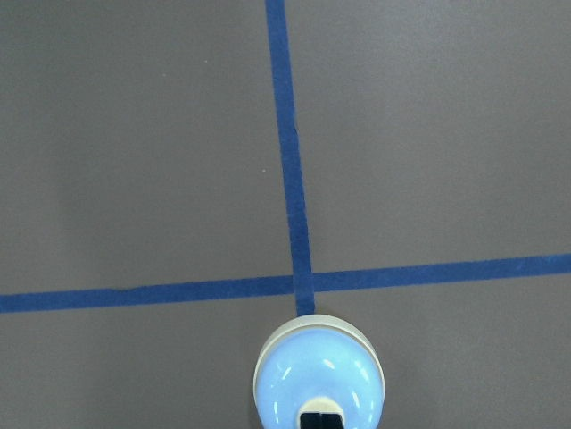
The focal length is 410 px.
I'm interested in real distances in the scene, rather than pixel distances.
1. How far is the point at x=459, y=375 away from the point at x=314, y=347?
8.4cm.
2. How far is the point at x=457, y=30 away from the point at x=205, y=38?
12.9cm.
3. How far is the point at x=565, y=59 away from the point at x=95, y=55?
24.2cm.
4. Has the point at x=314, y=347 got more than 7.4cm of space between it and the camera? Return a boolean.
True
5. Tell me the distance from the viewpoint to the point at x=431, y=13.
20.9cm.
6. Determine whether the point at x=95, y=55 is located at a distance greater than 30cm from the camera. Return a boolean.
False
